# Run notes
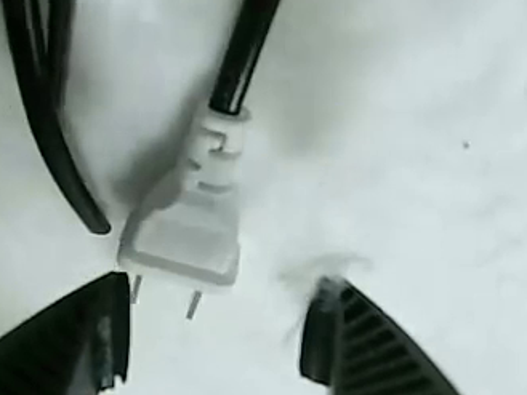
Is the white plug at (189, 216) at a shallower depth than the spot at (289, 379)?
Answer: Yep
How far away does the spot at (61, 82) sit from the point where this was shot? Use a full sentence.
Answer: Looking through the camera, the spot at (61, 82) is about 11.9 cm away.
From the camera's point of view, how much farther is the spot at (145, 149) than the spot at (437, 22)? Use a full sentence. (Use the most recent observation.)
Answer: How much farther the spot at (145, 149) is than the spot at (437, 22) from the camera: 2.2 cm.
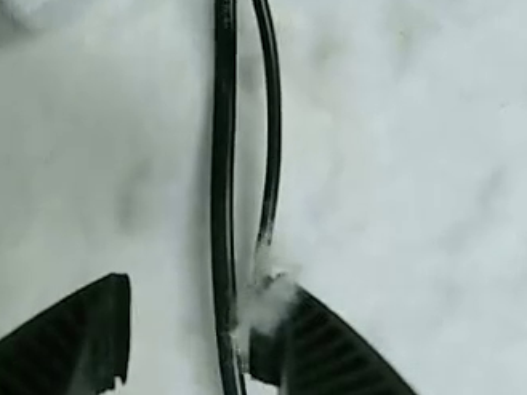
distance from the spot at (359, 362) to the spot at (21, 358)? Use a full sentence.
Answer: A straight line from the spot at (359, 362) to the spot at (21, 358) would be 5.1 cm long.
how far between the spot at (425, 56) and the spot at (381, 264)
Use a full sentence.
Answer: A straight line from the spot at (425, 56) to the spot at (381, 264) would be 5.0 cm long.
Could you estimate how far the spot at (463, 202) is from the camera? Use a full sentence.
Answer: By my estimate, the spot at (463, 202) is 17.7 cm from the camera.
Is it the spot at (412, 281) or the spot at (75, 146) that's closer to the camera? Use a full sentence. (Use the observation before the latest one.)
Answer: The nearer to the camera, of the spot at (412, 281) and the spot at (75, 146), is the spot at (75, 146).
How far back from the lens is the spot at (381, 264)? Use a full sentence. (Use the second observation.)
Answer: The distance from the camera to the spot at (381, 264) is 17.5 cm.
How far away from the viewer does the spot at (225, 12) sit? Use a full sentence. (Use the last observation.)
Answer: The camera is separated from the spot at (225, 12) by 17.1 cm.
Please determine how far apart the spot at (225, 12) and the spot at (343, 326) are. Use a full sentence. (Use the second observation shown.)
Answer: Between the spot at (225, 12) and the spot at (343, 326), the distance is 8.4 cm.
